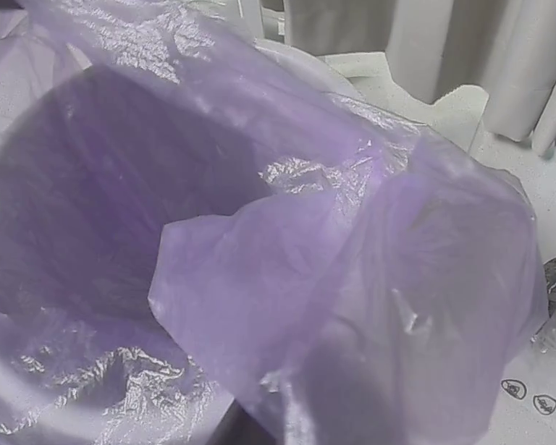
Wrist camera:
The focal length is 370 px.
In terms of distance from the camera, by what margin does pixel <427, 51> exceed pixel <525, 427>? Tell me briefly. Answer: Just about 119 mm.
In terms of distance from the camera, by what margin does pixel <339, 58> exceed pixel <527, 162>? Tell me briefly. Answer: Just about 137 mm.
In terms of distance from the camera, by what margin does pixel <427, 37> exceed pixel <517, 32>? Tell me briefly. Answer: Just about 70 mm.
How distant is pixel <339, 58> from pixel <514, 424>? Tell me briefly. Answer: Estimated: 545 mm.
What's the camera's distance to pixel <514, 424>? Tell me briefly. Answer: Its depth is about 291 mm.
Could you tell me how far apart pixel <427, 51> and pixel <427, 37> really are? Tell me briefly. Answer: My estimate is 18 mm.
How far from pixel <517, 32> is pixel <525, 427>? Tell me briefly. Answer: Best guess: 400 mm.
